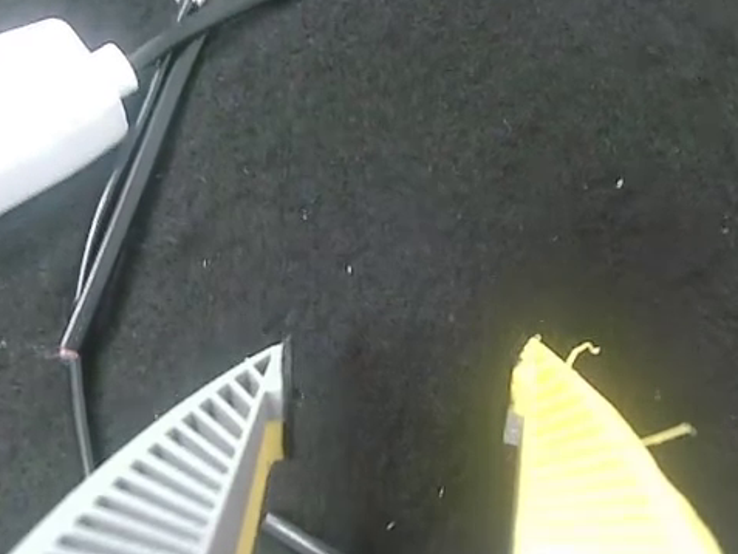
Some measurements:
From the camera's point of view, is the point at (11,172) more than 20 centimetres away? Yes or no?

No.

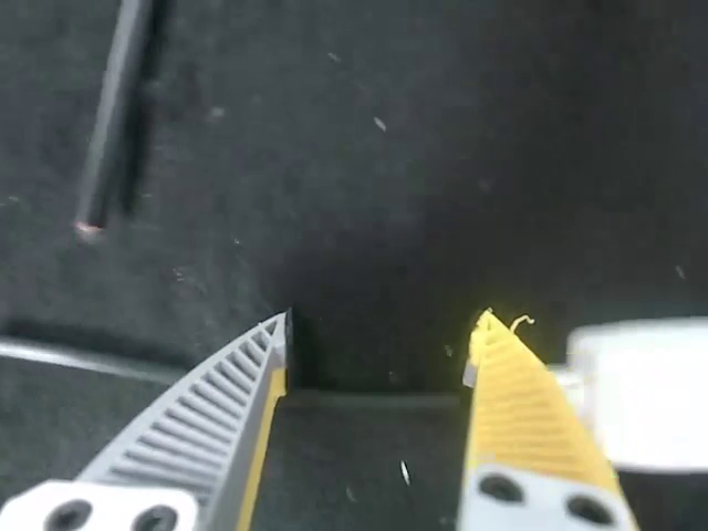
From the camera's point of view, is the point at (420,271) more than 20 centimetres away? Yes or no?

No.

